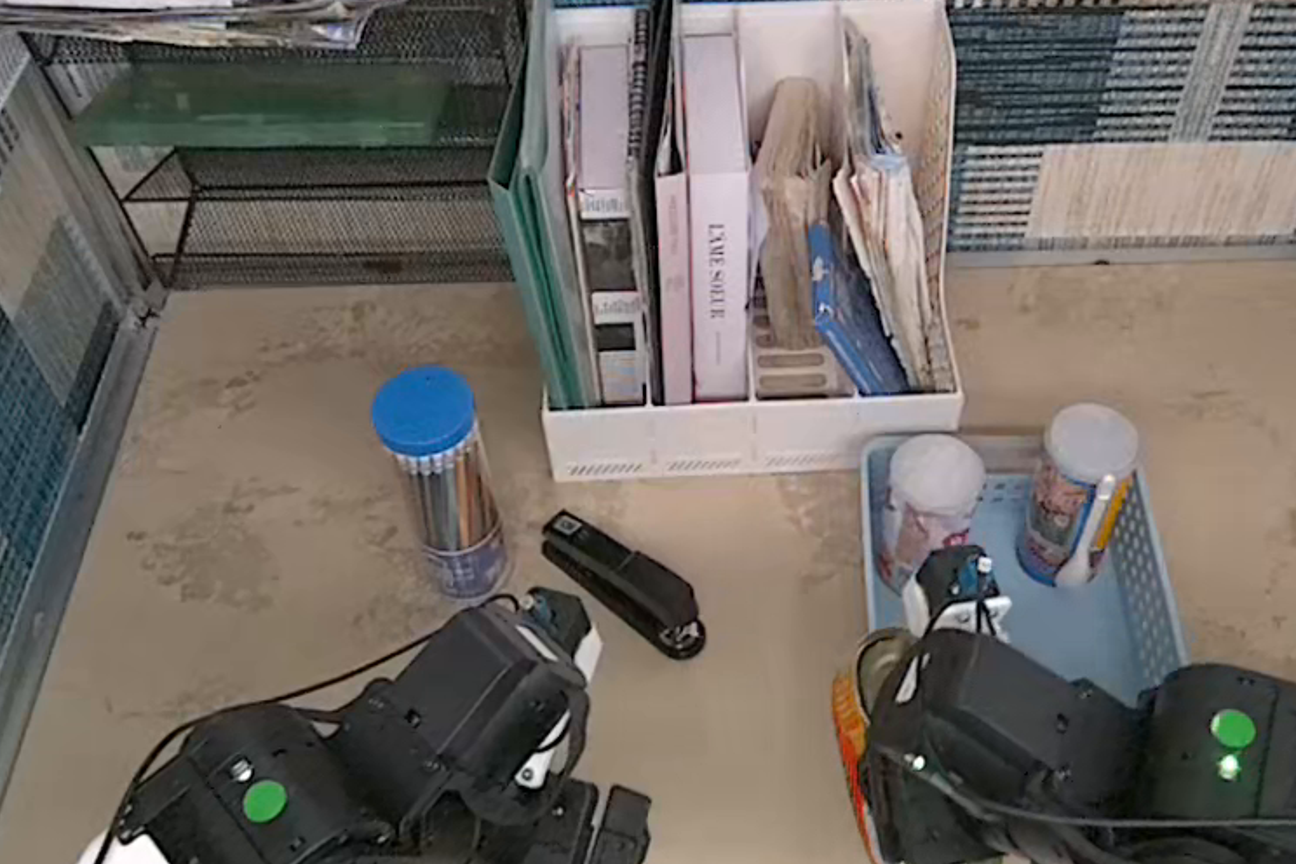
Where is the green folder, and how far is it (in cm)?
(532, 168), 84.7 cm
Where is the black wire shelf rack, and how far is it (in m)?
(281, 143), 0.994 m
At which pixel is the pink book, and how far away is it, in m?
(708, 307), 1.013 m
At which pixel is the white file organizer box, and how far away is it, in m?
(755, 215), 0.957 m
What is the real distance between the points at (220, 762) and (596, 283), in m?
0.559
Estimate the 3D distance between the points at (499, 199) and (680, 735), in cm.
41.6
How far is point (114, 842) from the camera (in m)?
0.462
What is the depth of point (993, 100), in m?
1.150
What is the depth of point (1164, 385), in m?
1.146
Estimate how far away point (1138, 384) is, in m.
1.146
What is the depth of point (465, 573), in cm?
98.7
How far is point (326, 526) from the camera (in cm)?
106.0
